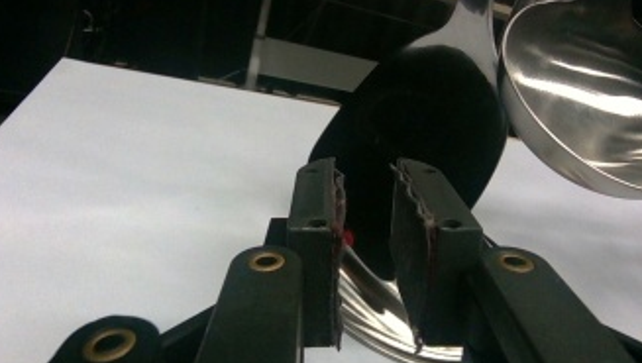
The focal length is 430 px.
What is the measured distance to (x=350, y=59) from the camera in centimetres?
170.2

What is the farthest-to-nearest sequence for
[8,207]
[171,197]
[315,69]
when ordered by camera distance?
[315,69] → [171,197] → [8,207]

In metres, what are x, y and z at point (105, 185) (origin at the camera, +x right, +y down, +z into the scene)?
(-0.117, 0.002, 0.232)

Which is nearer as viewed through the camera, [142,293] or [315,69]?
[142,293]

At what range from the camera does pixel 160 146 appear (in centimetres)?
28.1

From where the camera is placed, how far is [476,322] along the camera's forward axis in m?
0.068

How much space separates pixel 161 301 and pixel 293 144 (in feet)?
0.610

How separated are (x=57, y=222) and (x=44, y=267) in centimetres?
3.0

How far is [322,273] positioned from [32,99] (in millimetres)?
300

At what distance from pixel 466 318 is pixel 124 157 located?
0.782 ft

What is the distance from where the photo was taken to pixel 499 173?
1.331 ft

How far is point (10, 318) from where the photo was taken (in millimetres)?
153

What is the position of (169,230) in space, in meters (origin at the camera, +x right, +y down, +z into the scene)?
(-0.076, 0.025, 0.215)

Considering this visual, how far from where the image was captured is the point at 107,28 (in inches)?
66.15

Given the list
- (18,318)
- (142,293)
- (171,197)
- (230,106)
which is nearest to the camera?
(18,318)

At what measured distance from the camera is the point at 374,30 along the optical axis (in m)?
1.676

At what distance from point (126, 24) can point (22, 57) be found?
0.602m

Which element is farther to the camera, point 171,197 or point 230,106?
point 230,106

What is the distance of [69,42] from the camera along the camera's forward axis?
4.180 ft

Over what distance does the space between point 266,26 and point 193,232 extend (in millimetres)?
1478

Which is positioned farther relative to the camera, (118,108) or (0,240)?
(118,108)

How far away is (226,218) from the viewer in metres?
0.236

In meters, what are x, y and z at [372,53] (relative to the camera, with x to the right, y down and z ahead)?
(0.208, -0.518, 1.732)
